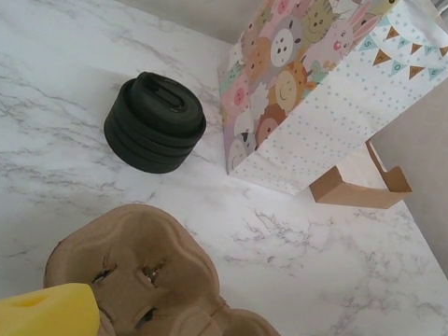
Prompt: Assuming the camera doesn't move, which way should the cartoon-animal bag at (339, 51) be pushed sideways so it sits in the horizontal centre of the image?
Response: left

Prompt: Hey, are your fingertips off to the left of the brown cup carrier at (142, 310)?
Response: no

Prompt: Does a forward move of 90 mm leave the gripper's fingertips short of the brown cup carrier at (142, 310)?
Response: yes

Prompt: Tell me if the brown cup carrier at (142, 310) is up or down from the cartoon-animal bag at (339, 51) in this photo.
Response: down

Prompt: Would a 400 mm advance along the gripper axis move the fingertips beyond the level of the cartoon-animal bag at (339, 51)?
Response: yes

